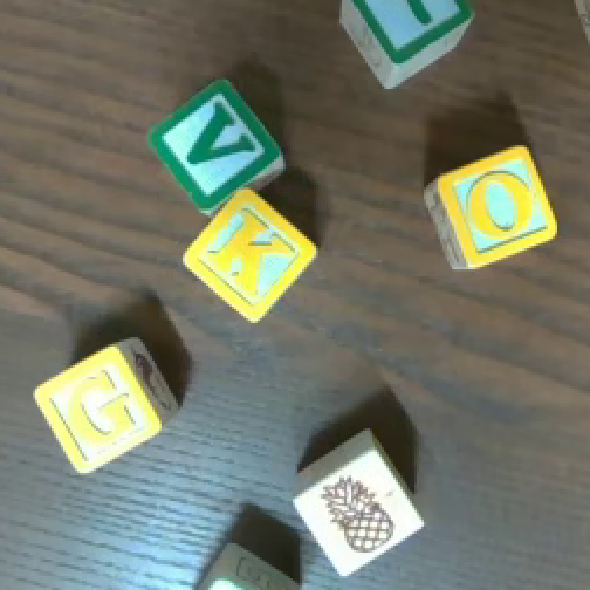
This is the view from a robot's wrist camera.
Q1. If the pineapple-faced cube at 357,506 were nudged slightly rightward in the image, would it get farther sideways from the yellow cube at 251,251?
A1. yes

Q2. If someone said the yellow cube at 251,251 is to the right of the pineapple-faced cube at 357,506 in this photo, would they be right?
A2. no

